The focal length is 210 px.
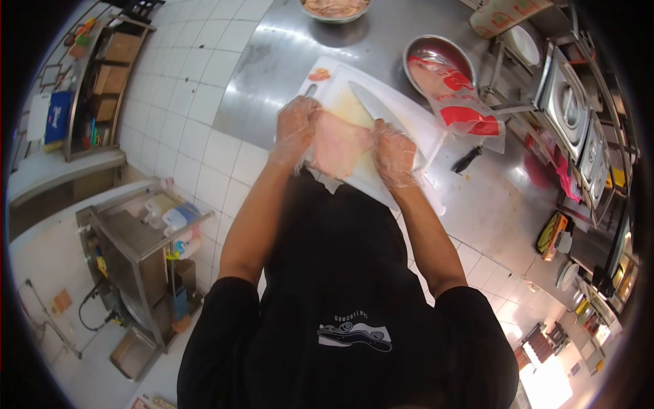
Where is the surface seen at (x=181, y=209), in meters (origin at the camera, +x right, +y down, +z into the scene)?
(-1.203, 0.004, 1.431)

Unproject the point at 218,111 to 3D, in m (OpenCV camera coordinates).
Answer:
(-0.296, -0.266, 0.472)

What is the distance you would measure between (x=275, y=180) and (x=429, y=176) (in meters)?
0.350

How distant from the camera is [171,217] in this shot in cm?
130.6

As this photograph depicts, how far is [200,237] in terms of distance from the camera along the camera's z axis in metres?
1.561

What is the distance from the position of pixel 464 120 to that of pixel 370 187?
26.2cm

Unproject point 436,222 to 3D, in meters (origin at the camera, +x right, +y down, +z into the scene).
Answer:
(0.213, 0.027, 0.368)

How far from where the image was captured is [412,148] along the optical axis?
1.226 ft

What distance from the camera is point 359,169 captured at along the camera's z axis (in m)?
0.466

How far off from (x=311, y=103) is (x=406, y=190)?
0.826 feet

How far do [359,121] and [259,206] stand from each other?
279mm

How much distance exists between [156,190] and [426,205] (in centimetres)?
191.8

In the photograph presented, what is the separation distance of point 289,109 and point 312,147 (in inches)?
4.48

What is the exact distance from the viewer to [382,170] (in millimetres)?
386

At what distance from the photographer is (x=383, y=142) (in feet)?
1.193

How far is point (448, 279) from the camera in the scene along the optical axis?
0.336 m

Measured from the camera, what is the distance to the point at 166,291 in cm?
117.7

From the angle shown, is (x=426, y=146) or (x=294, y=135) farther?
(x=426, y=146)

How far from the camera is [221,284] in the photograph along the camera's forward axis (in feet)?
6.409
